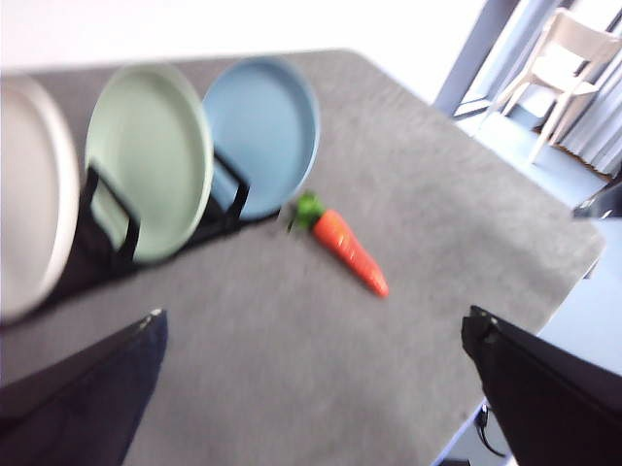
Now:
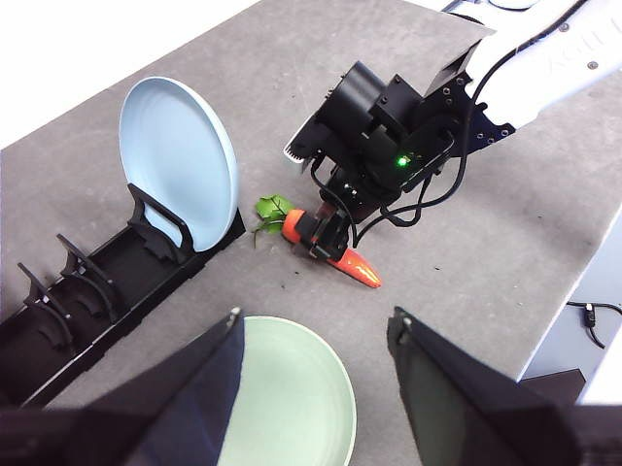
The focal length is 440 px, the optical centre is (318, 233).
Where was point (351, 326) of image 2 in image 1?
[358, 321]
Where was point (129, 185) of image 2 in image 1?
hidden
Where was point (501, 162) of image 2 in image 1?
[485, 240]
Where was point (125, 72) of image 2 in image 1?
[187, 53]
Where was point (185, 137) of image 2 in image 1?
[269, 119]
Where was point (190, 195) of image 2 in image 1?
[250, 168]
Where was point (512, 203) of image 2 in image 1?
[491, 272]
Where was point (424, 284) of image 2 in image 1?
[420, 308]
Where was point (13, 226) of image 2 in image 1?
hidden
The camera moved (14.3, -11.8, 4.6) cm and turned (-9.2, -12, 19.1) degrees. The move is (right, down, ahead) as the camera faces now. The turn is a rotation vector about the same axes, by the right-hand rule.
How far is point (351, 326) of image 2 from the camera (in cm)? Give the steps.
In image 1: (358, 321)
Lens distortion: small
With the camera's turn undone = (358, 321) rotated by (9.2, 12, -19.1) degrees = (467, 219)
Shift in x = 467 - 351 = 116 px
Pixels from centre = 467 - 318 = 149 px
Depth = (focal length * move right - pixels from centre * move ahead) / shift = (440 * 14.3 - 149 * 4.6) / 116 = (6292 - 685.4) / 116 = 5606.6 / 116 = 48.3 cm
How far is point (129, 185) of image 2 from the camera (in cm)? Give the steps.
In image 1: hidden, so can't triangulate
Estimated depth ≈ 53.1 cm
